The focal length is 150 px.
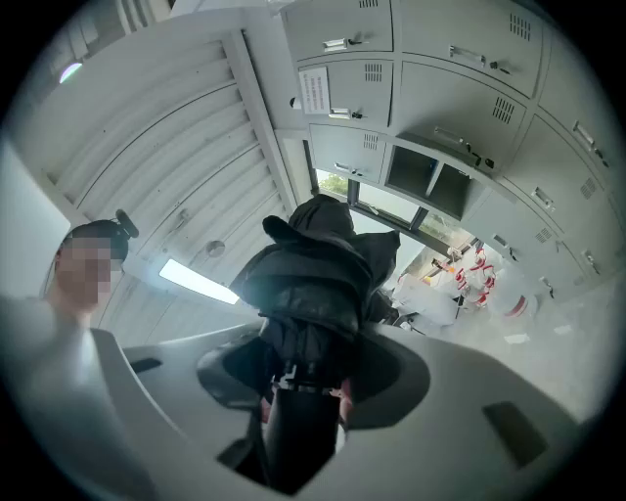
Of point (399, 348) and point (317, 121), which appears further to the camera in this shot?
point (317, 121)

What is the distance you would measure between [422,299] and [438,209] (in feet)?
4.714

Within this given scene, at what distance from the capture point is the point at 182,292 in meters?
1.446

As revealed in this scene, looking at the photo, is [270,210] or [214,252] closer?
[214,252]

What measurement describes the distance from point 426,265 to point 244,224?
2.705 metres

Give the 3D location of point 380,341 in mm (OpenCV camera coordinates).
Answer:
(37, 52, 70)

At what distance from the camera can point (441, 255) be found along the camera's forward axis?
1.517m

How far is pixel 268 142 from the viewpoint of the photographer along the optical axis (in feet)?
4.584

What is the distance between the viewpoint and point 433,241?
144.8cm

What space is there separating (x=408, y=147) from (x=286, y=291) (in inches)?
18.07

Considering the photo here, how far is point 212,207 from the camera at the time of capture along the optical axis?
1461 millimetres

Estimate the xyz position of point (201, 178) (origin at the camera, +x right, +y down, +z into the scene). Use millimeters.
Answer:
(-1125, -713, 1212)

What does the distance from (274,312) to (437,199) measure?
2.950ft

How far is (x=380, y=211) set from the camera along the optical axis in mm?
1718

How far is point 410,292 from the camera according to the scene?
1.569m

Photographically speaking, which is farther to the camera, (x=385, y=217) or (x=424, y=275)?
(x=424, y=275)

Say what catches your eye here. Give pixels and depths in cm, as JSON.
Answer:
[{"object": "black folded umbrella", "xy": [318, 285], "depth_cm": 9.0}]

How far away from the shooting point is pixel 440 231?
138.1cm
